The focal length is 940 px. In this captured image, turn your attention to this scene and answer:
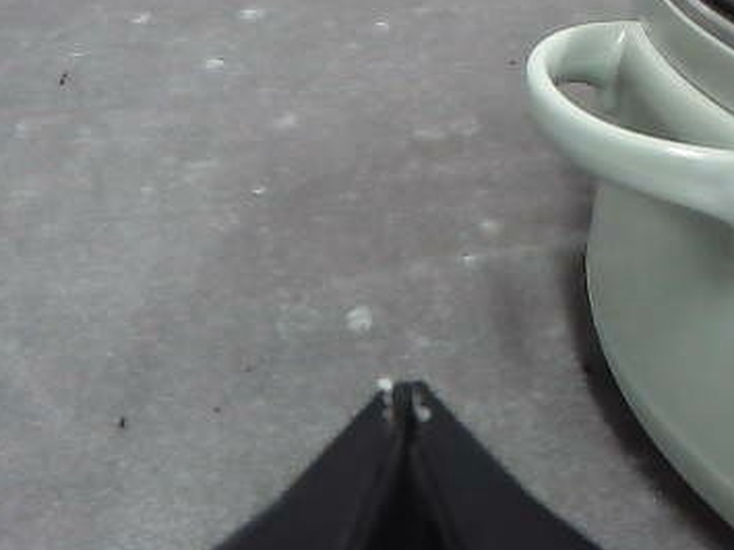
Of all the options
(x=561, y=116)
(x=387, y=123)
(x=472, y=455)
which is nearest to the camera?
(x=472, y=455)

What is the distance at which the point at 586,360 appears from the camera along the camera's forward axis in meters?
0.309

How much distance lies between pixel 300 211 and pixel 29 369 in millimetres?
123

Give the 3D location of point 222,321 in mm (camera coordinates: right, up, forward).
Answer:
(-50, -16, 331)

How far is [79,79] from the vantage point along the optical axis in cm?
49.4

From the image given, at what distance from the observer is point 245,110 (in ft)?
1.510

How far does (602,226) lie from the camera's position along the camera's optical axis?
26.4cm

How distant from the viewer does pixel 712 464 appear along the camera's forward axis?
0.224 meters

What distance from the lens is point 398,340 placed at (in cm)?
32.0

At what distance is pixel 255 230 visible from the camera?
0.376 m

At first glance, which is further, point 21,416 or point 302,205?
point 302,205

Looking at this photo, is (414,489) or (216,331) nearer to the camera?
(414,489)

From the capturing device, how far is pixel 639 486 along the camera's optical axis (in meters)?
0.267

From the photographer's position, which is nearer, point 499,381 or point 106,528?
point 106,528

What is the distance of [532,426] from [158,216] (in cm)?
18.2

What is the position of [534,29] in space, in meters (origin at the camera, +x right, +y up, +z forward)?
(0.096, 0.141, 0.529)

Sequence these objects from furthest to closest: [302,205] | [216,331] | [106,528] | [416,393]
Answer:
1. [302,205]
2. [216,331]
3. [106,528]
4. [416,393]

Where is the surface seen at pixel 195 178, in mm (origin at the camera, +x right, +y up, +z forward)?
(-75, 42, 410)

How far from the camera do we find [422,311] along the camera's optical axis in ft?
1.089

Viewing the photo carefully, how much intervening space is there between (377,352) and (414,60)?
0.775 ft

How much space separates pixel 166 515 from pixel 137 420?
0.039 metres

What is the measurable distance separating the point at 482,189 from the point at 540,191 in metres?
0.024

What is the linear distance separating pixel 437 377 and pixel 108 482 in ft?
0.342
